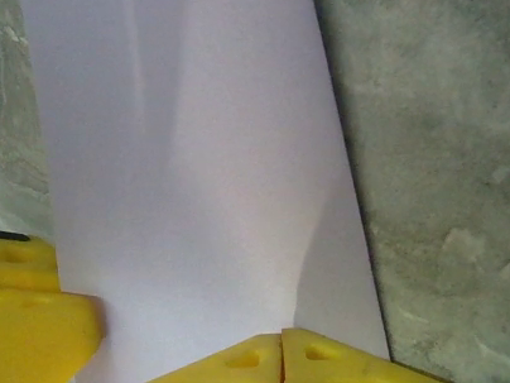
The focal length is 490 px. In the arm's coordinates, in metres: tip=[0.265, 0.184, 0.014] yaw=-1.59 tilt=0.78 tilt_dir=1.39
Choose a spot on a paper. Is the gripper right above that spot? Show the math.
Paper: pixel (206, 212)
Going straight down, the gripper lands at: (290, 351)
Offset right in the image ≈ -0.019 m
Offset up in the image ≈ 0.024 m
Image right, in the arm's axes = (cos(yaw), sin(yaw)) = (cos(-1.59), sin(-1.59)) = (-0.019, -1.000)
Image up, in the arm's axes = (-sin(yaw), cos(yaw)) = (1.000, -0.019)
Move = offset right · image right + offset up · image up = -0.019 · (-0.019, -1.000) + 0.024 · (1.000, -0.019) = (0.024, 0.019) m
Goal = tip + move = (0.265, 0.184) + (0.024, 0.019) = (0.289, 0.203) m
Length of the move = √(0.024² + 0.019²) = 0.031 m
Lined up (within 0.02 m)? 0.031 ≥ 0.02, so no
